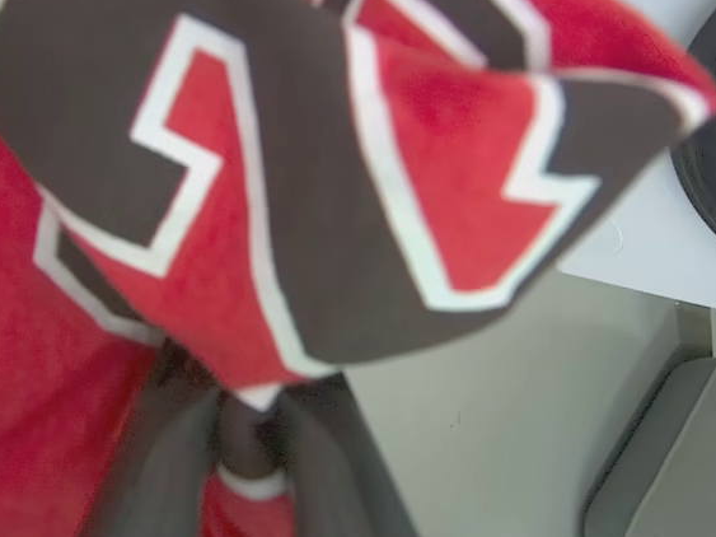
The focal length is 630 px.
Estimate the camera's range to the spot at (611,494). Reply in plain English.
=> Roughly 153 cm.
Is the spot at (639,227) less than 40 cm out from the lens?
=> no
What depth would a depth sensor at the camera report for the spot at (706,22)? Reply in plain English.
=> Approximately 71 cm.
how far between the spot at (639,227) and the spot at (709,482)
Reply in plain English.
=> The distance is about 88 cm.
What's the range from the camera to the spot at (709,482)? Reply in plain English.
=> Around 158 cm.
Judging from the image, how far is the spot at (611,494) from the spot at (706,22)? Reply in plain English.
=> It comes to 114 cm.
